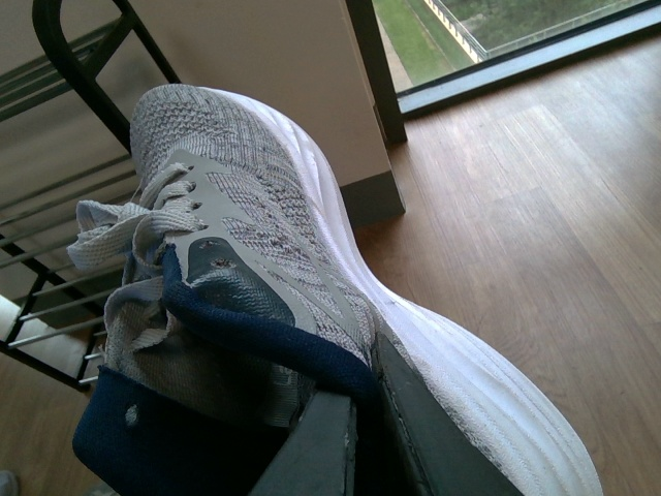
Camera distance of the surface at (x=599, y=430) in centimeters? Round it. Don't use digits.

Fifty-two centimetres.

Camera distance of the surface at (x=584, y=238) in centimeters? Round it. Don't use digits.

Sixty-nine centimetres.

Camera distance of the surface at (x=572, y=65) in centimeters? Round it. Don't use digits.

Ninety-nine centimetres.

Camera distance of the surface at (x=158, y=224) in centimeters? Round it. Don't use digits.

Eleven centimetres.

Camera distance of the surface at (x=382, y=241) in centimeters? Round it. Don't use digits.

Eighty-two centimetres.

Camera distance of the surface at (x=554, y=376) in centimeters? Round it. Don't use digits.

Fifty-seven centimetres.

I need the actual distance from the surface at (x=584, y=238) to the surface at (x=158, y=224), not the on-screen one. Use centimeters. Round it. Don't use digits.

Seventy-five centimetres.

